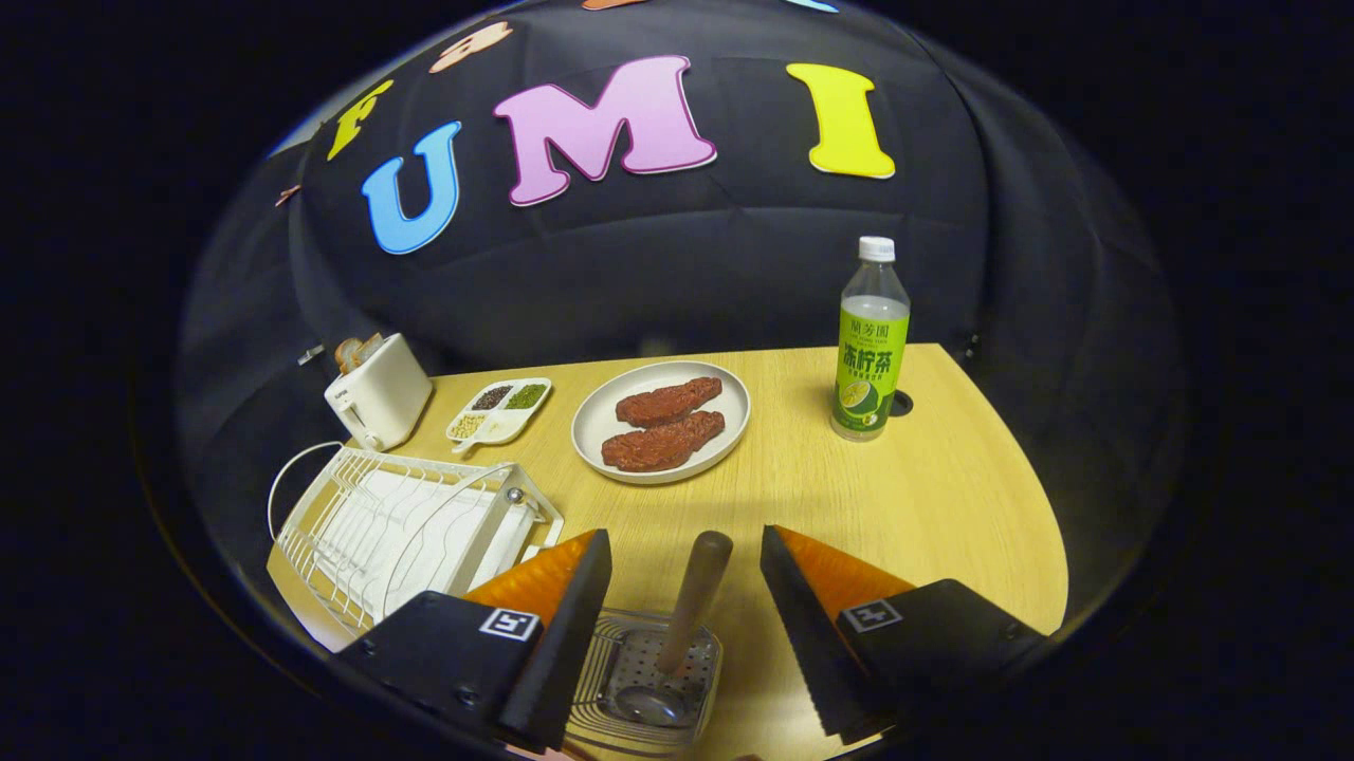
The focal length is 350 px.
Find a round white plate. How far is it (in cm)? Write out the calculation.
Location: (600, 421)
Opposite edges: (575, 447), (749, 398)
Size in pixels = √((749 - 575)² + (447 - 398)²) = 181 px
Physical size ≈ 19.2 cm
Depth = focal length × physical size / size in pixels = 350 × 19.2 / 181 = 37.1 cm
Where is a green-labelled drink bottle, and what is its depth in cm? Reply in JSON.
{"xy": [872, 344], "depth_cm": 24.1}
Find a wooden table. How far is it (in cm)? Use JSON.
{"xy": [931, 497], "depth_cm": 21.9}
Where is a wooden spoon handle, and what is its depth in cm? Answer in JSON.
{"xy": [693, 597], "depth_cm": 10.4}
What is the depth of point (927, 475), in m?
0.239
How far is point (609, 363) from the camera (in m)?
0.539
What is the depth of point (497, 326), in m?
0.592
